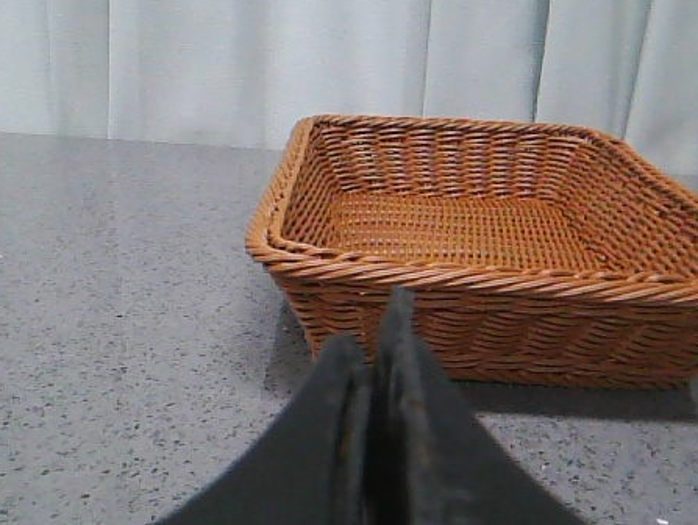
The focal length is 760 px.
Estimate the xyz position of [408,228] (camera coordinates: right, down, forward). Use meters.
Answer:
(0.041, -0.023, 0.530)

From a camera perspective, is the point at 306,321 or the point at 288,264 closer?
the point at 288,264

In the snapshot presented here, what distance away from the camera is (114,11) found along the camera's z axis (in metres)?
0.737

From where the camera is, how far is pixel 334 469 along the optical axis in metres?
0.083

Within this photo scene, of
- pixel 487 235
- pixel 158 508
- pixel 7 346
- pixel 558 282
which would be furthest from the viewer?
pixel 487 235

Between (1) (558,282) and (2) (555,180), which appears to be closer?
(1) (558,282)

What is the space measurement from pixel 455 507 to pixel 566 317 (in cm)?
24.9

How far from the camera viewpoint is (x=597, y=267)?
1.541ft

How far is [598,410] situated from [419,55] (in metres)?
0.493

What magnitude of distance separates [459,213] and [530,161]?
0.083 metres

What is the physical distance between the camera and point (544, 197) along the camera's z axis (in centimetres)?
60.2

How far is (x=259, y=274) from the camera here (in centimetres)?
46.4

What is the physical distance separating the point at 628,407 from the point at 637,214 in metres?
0.168

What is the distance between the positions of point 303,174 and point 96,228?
0.160m

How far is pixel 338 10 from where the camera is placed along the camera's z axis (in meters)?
0.736

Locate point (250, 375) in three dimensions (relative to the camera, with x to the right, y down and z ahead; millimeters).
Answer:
(-44, 51, 350)

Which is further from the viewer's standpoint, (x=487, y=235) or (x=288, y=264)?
(x=487, y=235)

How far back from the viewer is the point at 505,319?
31.1cm

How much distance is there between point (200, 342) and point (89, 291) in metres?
0.090

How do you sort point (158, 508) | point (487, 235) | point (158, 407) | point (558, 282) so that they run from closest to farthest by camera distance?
point (158, 508) → point (558, 282) → point (158, 407) → point (487, 235)

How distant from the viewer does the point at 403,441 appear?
0.297ft

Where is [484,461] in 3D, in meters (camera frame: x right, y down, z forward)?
(0.014, 0.021, 0.082)

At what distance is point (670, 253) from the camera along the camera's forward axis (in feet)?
1.366
